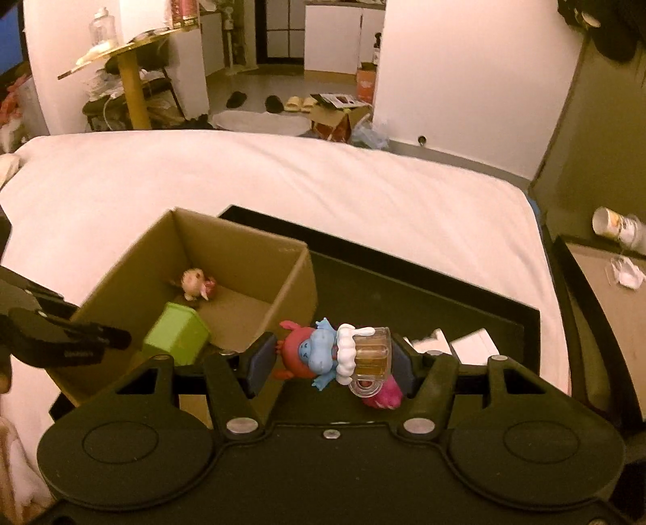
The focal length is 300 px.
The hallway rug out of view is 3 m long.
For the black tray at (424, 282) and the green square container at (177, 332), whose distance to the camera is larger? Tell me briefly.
The black tray.
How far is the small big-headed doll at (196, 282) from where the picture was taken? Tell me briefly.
Its depth is about 0.294 m.
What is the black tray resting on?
The bed
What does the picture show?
A black gripper holds small toys, including a foamy beer mug, over a black tray and a cardboard box on a bed, with a room behind.
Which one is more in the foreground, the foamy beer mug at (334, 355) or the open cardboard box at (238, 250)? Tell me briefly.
The foamy beer mug is closer to the camera.
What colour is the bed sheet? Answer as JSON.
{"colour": "white"}
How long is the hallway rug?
3 m
